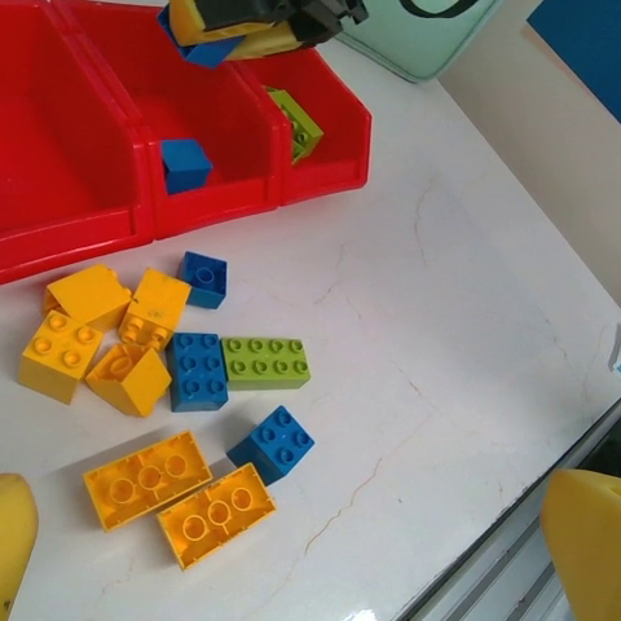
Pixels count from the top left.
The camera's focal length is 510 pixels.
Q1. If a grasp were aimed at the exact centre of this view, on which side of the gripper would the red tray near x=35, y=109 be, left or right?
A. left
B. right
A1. A

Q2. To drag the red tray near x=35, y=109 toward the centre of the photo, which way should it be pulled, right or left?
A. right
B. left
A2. A

